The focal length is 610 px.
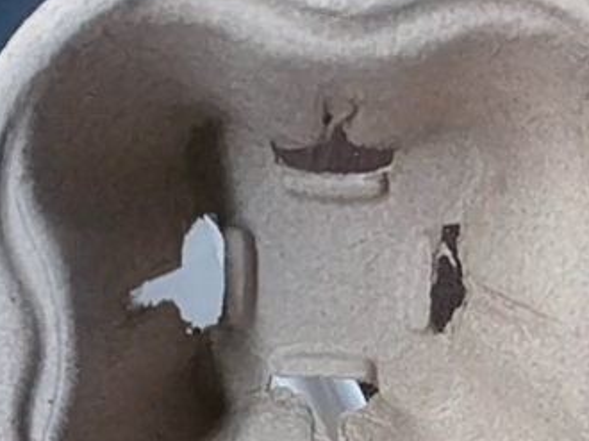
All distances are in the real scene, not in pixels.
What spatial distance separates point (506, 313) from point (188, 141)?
59 mm

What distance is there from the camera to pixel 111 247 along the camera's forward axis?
92 mm

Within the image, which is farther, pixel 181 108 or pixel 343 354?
pixel 343 354

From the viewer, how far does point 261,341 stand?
11.2cm

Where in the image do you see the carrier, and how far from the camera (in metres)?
[340,282], 0.109 metres

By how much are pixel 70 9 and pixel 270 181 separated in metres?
0.048

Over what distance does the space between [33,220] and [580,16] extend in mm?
72

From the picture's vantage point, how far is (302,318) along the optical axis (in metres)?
0.111

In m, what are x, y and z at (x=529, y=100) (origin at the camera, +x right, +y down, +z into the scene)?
(0.032, -0.017, 0.078)

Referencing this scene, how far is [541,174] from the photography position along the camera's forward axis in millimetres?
86

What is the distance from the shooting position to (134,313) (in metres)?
0.098

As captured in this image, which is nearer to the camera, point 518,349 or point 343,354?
point 518,349

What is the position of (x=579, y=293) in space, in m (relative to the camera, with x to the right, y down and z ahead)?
(0.040, 0.010, 0.079)

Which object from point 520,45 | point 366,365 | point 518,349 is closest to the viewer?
point 520,45

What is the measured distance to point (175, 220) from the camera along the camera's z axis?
0.105 metres

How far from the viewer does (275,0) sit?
67 millimetres

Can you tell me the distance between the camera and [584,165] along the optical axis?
0.254 ft
